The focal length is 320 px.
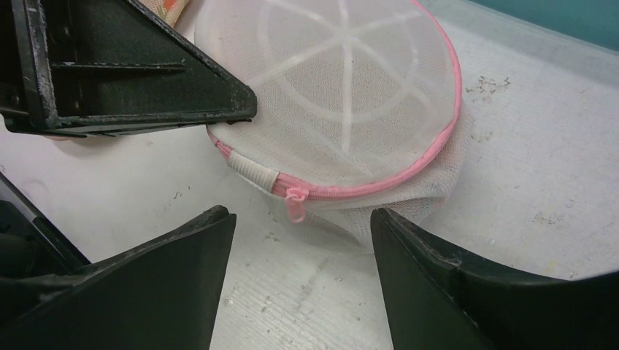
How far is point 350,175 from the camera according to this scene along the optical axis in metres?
0.157

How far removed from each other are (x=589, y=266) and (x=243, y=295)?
0.268 metres

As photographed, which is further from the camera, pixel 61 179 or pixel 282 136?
pixel 61 179

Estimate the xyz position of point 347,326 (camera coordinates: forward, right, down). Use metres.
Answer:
(0.250, 0.032, 0.121)

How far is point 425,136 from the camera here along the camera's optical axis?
0.173m

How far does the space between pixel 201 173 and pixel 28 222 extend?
0.750 ft

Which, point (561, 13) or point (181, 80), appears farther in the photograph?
point (561, 13)

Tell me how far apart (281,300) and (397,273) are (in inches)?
7.27

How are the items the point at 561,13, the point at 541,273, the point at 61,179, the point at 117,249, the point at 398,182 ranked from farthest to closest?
the point at 61,179, the point at 117,249, the point at 561,13, the point at 541,273, the point at 398,182

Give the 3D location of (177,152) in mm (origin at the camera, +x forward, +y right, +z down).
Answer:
(356, -147, -25)

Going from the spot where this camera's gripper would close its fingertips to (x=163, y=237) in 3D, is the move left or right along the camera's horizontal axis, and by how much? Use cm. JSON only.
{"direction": "left", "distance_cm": 4.3}

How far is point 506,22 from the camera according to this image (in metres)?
0.309

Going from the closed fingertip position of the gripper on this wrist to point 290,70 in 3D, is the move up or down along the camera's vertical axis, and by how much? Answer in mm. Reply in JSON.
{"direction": "up", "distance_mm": 70}

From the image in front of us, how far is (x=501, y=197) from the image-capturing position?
255mm

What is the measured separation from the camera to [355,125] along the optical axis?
6.40 inches

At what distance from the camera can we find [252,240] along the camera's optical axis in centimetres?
29.6

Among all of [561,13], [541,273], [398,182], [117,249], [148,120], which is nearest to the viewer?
[148,120]

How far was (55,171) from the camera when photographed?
0.395m

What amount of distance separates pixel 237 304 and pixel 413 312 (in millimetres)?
219

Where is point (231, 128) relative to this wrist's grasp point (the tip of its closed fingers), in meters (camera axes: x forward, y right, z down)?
(0.000, -0.033, -0.040)

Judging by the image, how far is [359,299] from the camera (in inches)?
10.04

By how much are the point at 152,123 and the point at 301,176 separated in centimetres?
7.0

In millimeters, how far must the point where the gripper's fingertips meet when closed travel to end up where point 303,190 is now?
11

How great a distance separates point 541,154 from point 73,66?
318mm

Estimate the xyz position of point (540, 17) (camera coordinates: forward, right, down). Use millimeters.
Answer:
(288, 215, -145)

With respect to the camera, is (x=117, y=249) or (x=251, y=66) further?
(x=117, y=249)

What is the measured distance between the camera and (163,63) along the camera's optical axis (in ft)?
0.453
